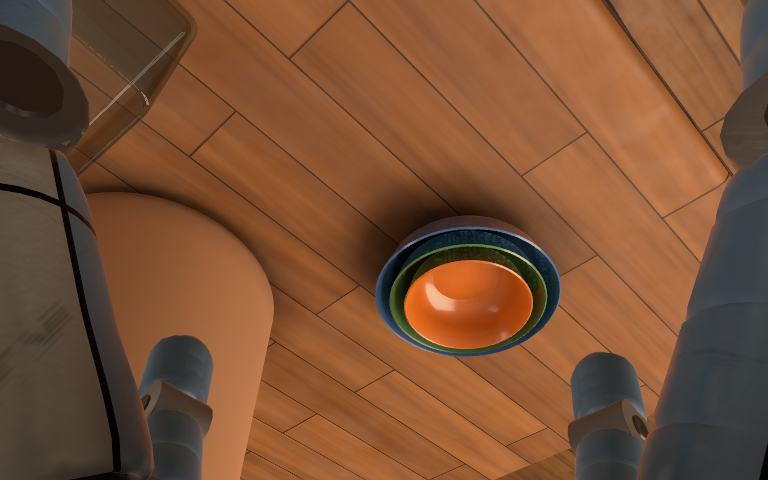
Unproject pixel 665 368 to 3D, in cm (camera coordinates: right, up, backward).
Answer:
(28.4, -13.0, -65.2)

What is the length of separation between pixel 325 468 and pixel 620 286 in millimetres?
435

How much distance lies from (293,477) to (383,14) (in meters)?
0.61

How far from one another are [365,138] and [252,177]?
3.90 inches

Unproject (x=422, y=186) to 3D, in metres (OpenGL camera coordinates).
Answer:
(0.031, 0.043, -0.517)

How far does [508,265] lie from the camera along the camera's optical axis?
502mm

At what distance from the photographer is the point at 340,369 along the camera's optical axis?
2.208 ft

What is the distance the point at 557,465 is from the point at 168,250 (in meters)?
2.12

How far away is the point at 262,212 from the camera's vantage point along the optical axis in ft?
1.77

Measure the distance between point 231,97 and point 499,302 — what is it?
0.915 feet

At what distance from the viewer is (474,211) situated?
1.742ft

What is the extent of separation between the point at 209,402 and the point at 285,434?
344 mm

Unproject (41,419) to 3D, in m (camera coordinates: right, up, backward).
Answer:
(-0.024, -0.013, -0.045)

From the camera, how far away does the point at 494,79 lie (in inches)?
17.87

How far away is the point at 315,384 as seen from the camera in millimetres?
691

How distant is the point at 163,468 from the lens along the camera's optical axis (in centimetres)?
12.1

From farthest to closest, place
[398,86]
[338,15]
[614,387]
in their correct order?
1. [398,86]
2. [338,15]
3. [614,387]

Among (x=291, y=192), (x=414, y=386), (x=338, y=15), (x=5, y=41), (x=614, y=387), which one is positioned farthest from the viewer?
(x=414, y=386)

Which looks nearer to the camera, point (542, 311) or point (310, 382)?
point (542, 311)

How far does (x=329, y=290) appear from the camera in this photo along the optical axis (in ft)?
1.96

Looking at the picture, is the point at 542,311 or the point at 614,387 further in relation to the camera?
the point at 542,311

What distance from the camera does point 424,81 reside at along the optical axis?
1.500 ft

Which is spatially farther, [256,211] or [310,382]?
[310,382]
